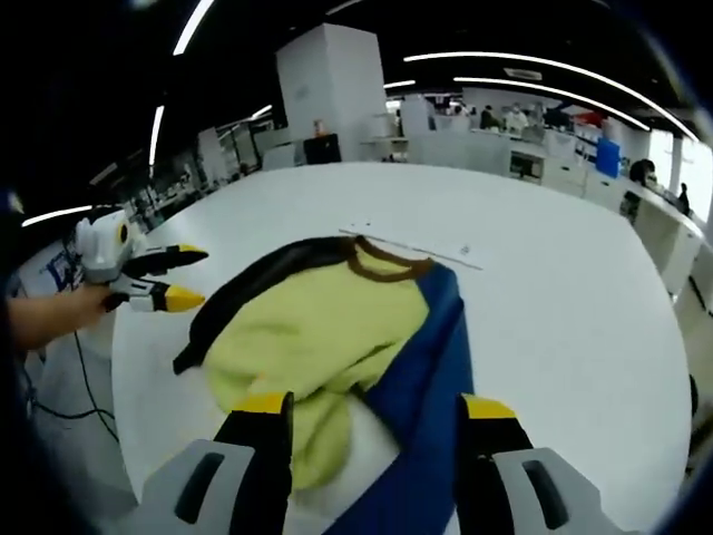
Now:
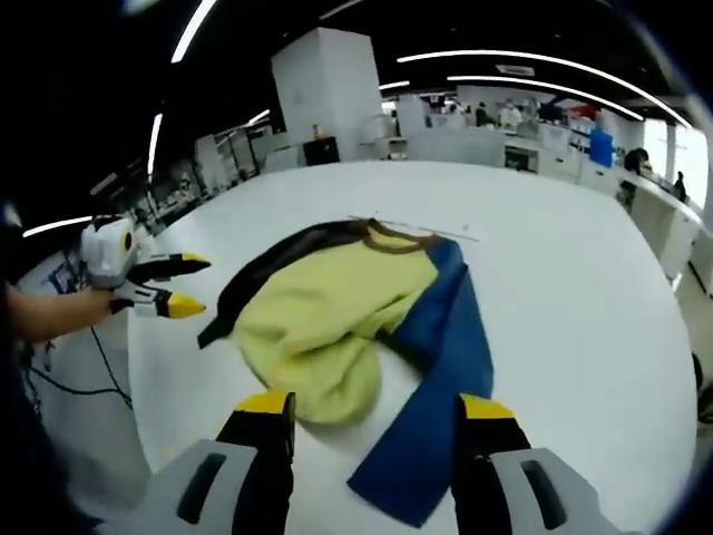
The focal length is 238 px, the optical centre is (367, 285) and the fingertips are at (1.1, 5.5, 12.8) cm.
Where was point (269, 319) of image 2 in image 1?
[240, 357]
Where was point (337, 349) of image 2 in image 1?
[305, 407]
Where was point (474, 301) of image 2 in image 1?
[466, 348]
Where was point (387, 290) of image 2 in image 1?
[369, 330]
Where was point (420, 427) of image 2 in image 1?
[394, 501]
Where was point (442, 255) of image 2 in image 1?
[436, 288]
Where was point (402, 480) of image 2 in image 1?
out of view
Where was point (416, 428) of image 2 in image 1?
[389, 501]
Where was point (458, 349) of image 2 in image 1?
[442, 411]
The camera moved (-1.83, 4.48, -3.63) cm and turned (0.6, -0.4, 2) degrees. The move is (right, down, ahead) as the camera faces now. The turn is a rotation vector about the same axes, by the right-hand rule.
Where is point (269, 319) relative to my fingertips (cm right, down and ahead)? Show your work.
Same point in image 1: (240, 357)
Lens distortion: too large to triangulate
Estimated depth ≈ 25.2 cm
Right of the camera ≈ -11.2 cm
Down from the camera ≈ 3.8 cm
From the fingertips = (right, down, depth) - fingertips = (-11.2, 3.8, 25.2) - (1.1, 5.5, 12.8) = (-12.3, -1.7, 12.4) cm
Between the fingers? no
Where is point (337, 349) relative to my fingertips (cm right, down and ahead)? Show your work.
Same point in image 1: (305, 407)
Lens distortion: too large to triangulate
Estimated depth ≈ 21.0 cm
Right of the camera ≈ -2.8 cm
Down from the camera ≈ 5.8 cm
From the fingertips = (right, down, depth) - fingertips = (-2.8, 5.8, 21.0) - (1.1, 5.5, 12.8) = (-3.9, 0.3, 8.2) cm
Between the fingers? no
